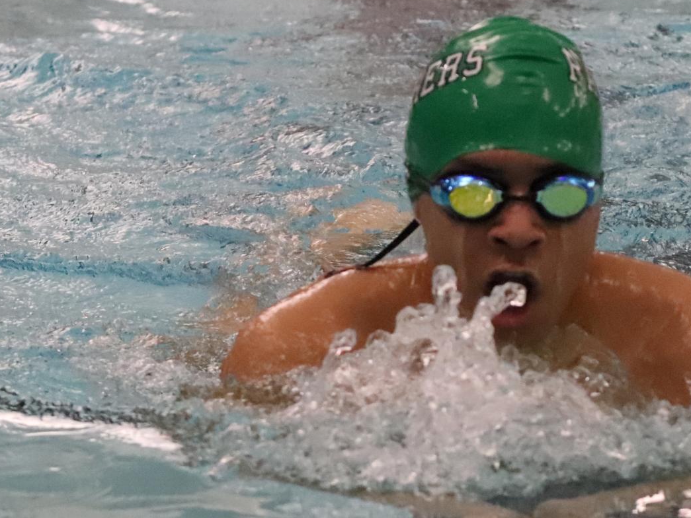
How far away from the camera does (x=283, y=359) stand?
18.7 ft

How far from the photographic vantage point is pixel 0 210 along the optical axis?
9.36 meters

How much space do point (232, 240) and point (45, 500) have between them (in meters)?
3.56

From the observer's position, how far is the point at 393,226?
28.1ft

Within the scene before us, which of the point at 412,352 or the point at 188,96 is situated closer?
the point at 412,352

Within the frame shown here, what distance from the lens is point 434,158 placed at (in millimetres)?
5460

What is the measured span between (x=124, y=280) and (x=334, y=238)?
21.3 inches

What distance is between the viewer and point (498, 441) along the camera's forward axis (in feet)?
17.5

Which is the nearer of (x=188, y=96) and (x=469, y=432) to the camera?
(x=469, y=432)

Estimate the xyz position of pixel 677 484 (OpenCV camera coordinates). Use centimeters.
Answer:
(52, 36, 530)

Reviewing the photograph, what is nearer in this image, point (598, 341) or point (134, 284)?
point (598, 341)

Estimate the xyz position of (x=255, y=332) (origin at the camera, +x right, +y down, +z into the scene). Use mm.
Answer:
(-154, 126, 5769)

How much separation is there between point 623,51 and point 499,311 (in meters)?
7.54

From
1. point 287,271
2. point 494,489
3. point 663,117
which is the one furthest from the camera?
point 663,117

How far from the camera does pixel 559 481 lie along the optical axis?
5.22 metres

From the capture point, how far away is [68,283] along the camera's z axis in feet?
27.4

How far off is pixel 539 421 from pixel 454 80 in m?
0.58

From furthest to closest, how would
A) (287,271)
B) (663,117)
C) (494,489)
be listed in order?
(663,117) > (287,271) > (494,489)

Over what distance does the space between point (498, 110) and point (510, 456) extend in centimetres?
55

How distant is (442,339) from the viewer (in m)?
5.40

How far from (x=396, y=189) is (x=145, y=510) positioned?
4308mm

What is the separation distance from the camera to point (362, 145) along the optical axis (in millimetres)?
10264

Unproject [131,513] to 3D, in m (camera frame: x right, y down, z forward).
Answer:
(-0.34, 0.40, 5.36)
